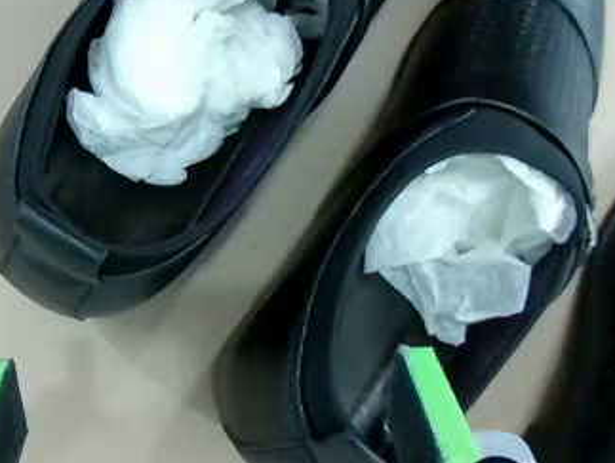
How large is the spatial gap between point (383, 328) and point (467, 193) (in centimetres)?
5.5

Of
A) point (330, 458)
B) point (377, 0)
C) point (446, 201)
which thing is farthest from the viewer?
point (377, 0)

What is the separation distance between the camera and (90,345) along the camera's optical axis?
0.807 feet

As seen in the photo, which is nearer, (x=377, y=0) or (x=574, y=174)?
(x=574, y=174)

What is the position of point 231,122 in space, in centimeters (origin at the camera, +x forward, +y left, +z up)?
(20.5, 2.3, 3.2)

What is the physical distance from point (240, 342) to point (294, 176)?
7.8 centimetres

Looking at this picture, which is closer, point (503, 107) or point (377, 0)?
point (503, 107)

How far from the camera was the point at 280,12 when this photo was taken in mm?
216

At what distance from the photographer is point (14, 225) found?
0.162 m

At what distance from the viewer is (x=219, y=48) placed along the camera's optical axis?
0.196 m

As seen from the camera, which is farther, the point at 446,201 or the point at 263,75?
the point at 446,201

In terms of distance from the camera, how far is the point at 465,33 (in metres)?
0.251

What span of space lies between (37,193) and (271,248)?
12.0 cm

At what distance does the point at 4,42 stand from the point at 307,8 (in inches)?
4.71

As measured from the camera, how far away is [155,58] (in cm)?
18.5

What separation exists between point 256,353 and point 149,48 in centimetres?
9.5

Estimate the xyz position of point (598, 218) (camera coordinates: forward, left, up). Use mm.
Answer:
(322, -144, 4)

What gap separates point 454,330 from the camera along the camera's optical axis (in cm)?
23.7

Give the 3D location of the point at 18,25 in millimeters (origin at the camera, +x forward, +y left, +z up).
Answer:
(243, 111, 80)

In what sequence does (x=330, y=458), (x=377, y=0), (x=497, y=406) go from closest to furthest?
(x=330, y=458) < (x=377, y=0) < (x=497, y=406)

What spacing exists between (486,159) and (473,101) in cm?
1.8

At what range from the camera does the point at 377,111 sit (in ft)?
0.939

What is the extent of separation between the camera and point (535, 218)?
0.205 metres
